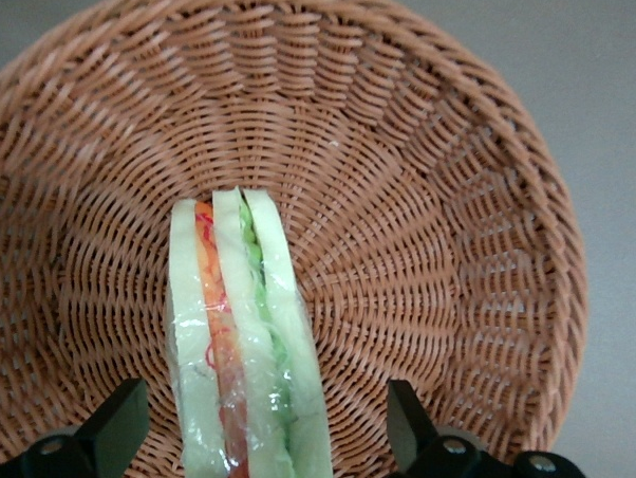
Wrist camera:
How much should the hand move in the plane perpendicular to the gripper's axis to point right at the sandwich at (242,355), in mm?
Answer: 8 left; 21 up
